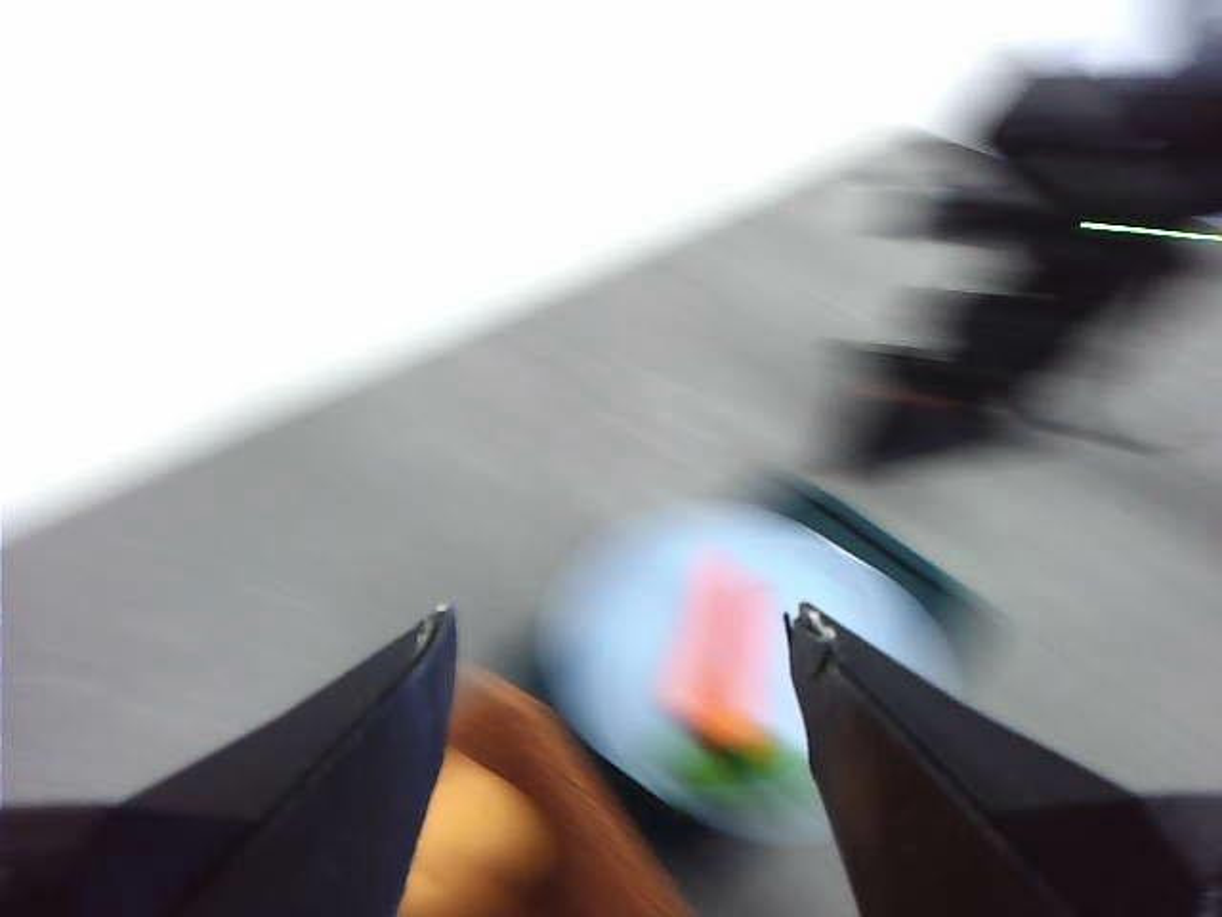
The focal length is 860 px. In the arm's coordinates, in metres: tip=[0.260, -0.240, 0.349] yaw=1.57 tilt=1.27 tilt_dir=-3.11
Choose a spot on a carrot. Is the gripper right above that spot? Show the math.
Carrot: pixel (716, 650)
Going straight down, the gripper lands: below the image
Offset right in the image ≈ 0.027 m
Offset up in the image ≈ 0.243 m
Image right, in the arm's axes = (cos(yaw), sin(yaw)) = (cos(1.57), sin(1.57)) = (0.001, 1.000)
Image up, in the arm's axes = (-sin(yaw), cos(yaw)) = (-1.000, 0.001)
Move = offset right × image right + offset up × image up = 0.027 × (0.001, 1.000) + 0.243 × (-1.000, 0.001) = (-0.243, 0.027) m
Goal = tip + move = (0.260, -0.240) + (-0.243, 0.027) = (0.017, -0.213) m
Length of the move = √((-0.243)² + 0.027²) = 0.244 m
Lined up (within 0.02 m)? 0.244 ≥ 0.02, so no
